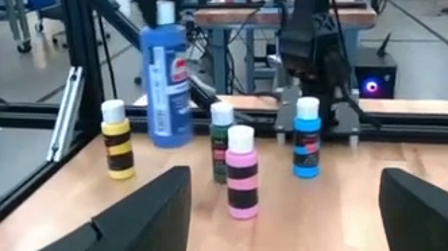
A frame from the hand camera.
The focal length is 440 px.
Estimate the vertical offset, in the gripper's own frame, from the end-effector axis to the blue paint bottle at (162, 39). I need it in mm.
down: 36 mm
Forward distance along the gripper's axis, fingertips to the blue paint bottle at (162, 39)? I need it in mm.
around 363 mm
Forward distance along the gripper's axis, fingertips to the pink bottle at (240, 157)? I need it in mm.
around 312 mm
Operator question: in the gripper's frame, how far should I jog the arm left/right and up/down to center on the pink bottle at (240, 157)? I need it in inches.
left: 0.8 in and down: 5.8 in
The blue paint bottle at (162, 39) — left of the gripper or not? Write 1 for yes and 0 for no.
1
